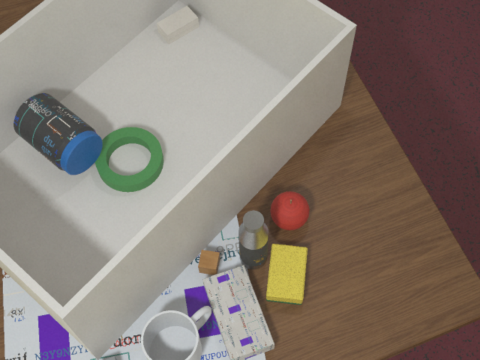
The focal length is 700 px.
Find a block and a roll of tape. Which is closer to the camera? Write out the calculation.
Block: at (178, 25), depth ~ 130.4 cm
Roll of tape: at (136, 178), depth ~ 115.9 cm
Compare the depths: 115.9 < 130.4
Answer: roll of tape
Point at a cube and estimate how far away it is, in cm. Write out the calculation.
Location: (208, 262)
Opposite edges: (207, 274), (210, 251)
Apparent size = sqrt((210 - 207)**2 + (274 - 251)**2) = 23 px
True size ~ 3.6 cm
Distance = focal length * true size / apparent size = 700 * 3.6 / 23 = 109.6 cm
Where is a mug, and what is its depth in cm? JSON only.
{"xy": [174, 335], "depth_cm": 106.0}
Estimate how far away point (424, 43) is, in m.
2.069
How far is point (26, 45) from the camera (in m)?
1.102
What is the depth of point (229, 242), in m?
1.133
